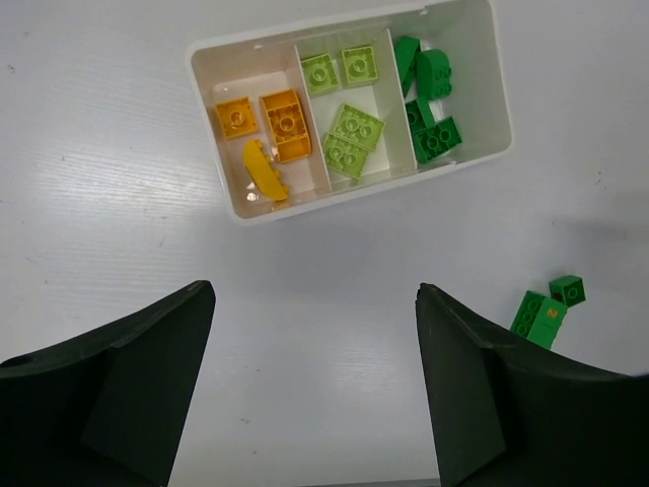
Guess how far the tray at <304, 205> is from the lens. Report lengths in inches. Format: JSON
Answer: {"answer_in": 12.9}
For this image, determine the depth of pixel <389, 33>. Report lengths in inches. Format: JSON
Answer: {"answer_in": 14.7}
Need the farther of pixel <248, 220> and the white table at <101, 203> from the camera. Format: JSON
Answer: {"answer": "white table at <101, 203>"}
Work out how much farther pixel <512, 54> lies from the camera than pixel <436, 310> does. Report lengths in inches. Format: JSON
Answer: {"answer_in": 13.3}
